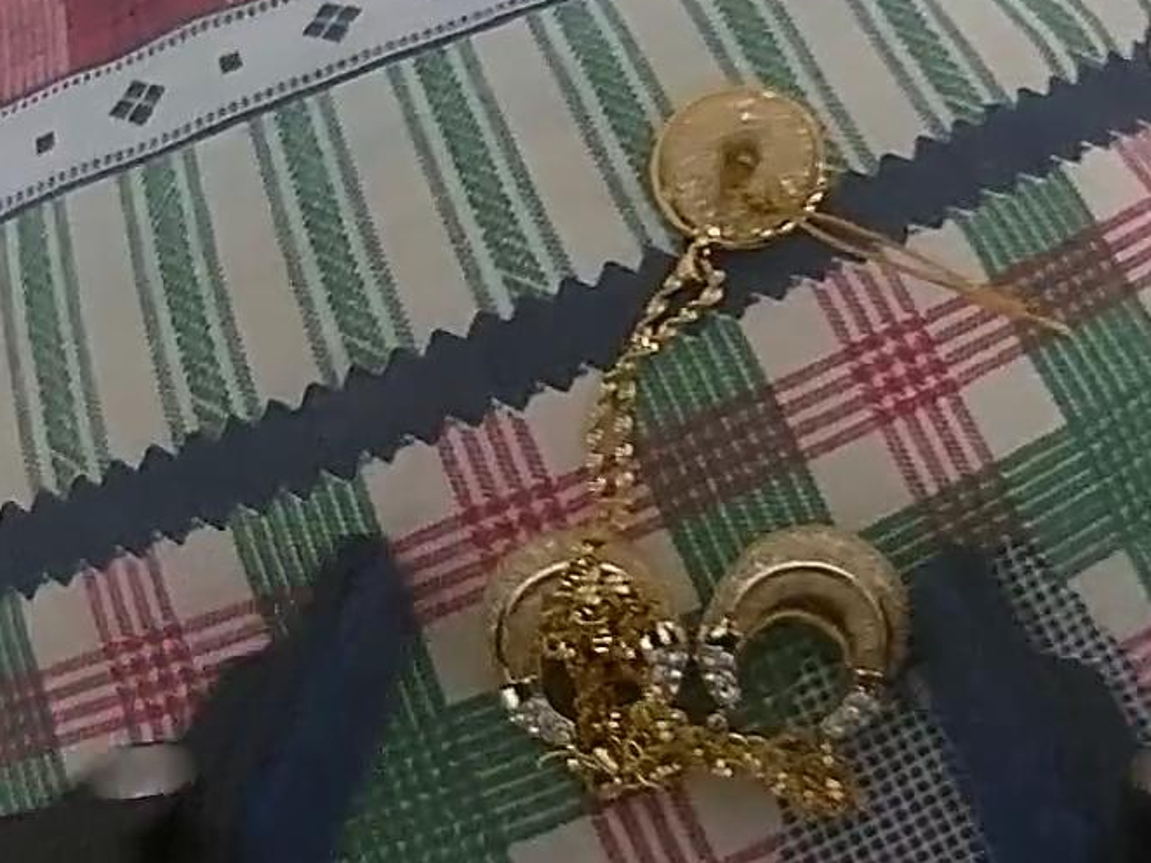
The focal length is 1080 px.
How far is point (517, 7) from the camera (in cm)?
15.5
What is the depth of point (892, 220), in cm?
13.8
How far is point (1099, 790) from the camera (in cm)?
7.4
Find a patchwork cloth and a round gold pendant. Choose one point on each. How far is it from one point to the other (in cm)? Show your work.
Patchwork cloth: at (2, 296), depth ≈ 13.4 cm
Round gold pendant: at (736, 171), depth ≈ 14.0 cm
Difference in the image plane ≈ 10.6 cm
Depth difference = 14.0 - 13.4 = 0.6 cm
Straight-line distance = √(difference in the image plane² + depth difference²) = √(10.6² + 0.6²) = 10.6 cm
